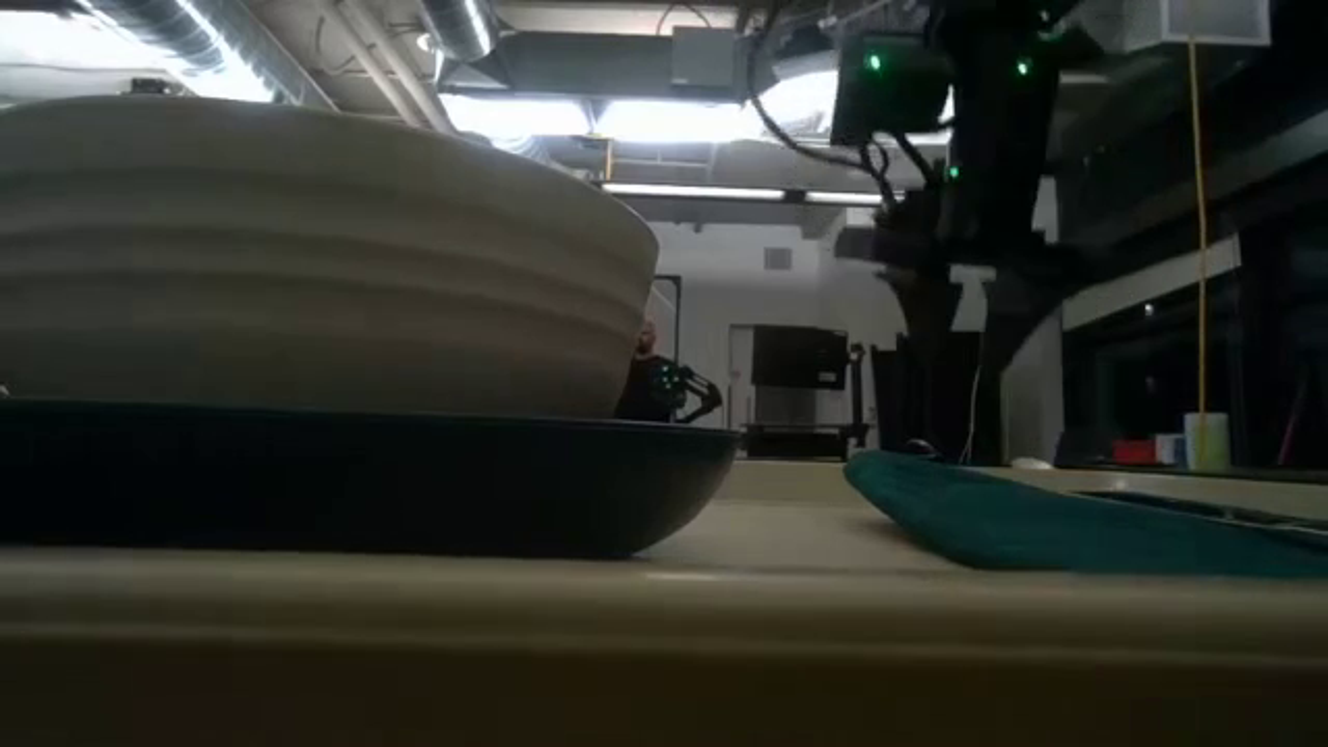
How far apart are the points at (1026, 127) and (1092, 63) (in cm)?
5.3
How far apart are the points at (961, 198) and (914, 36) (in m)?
0.106
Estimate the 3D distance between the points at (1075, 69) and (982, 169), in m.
0.088
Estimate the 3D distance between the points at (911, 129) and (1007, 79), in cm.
5.6
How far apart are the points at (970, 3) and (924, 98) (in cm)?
5.6
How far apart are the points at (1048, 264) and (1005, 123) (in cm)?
10.6
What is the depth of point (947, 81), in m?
0.406
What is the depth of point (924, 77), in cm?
39.8
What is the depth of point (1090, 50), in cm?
39.1
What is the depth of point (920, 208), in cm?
45.2
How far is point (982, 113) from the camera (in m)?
0.402
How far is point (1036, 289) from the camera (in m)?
0.433
